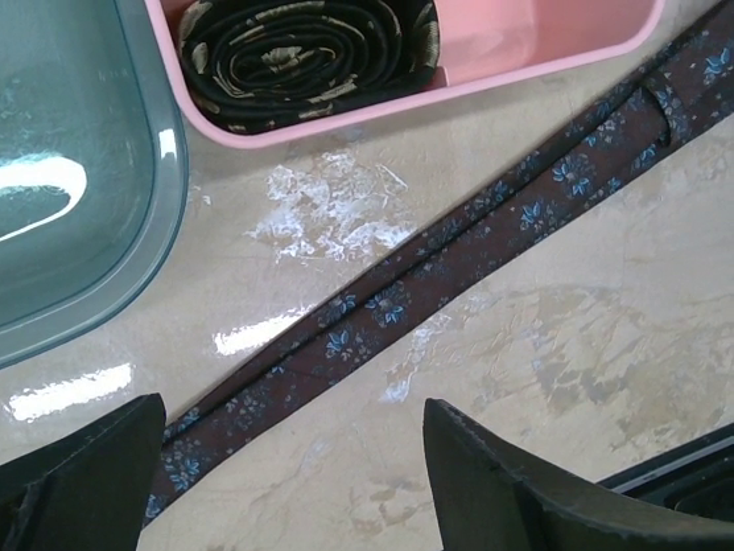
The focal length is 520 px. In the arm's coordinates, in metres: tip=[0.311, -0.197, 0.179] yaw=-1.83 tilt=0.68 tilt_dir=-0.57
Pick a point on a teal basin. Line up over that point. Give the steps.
Teal basin: pixel (40, 164)
Going straight down, the gripper lands at: (234, 307)
Offset right in the picture ≈ -0.097 m
Offset up in the picture ≈ 0.079 m
Picture right, in the arm's axes = (cos(yaw), sin(yaw)) = (cos(-1.83), sin(-1.83)) = (-0.256, -0.967)
Picture up, in the arm's axes = (-sin(yaw), cos(yaw)) = (0.967, -0.256)
Move = offset right × picture right + offset up × picture up = -0.097 × (-0.256, -0.967) + 0.079 × (0.967, -0.256) = (0.101, 0.074) m
Goal = tip + move = (0.311, -0.197) + (0.101, 0.074) = (0.412, -0.123) m
Length of the move = √(0.101² + 0.074²) = 0.125 m
Lined up before the move (within 0.02 m)? 0.125 ≥ 0.02, so no
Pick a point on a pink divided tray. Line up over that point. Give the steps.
Pink divided tray: pixel (498, 42)
Going straight down, the gripper lands at: (234, 307)
Offset right in the picture ≈ 0.161 m
Offset up in the picture ≈ 0.158 m
Picture right, in the arm's axes = (cos(yaw), sin(yaw)) = (cos(-1.83), sin(-1.83)) = (-0.256, -0.967)
Picture up, in the arm's axes = (-sin(yaw), cos(yaw)) = (0.967, -0.256)
Move = offset right × picture right + offset up × picture up = 0.161 × (-0.256, -0.967) + 0.158 × (0.967, -0.256) = (0.112, -0.196) m
Goal = tip + move = (0.311, -0.197) + (0.112, -0.196) = (0.423, -0.393) m
Length of the move = √(0.112² + (-0.196)²) = 0.226 m
Lined up before the move (within 0.02 m)? 0.226 ≥ 0.02, so no
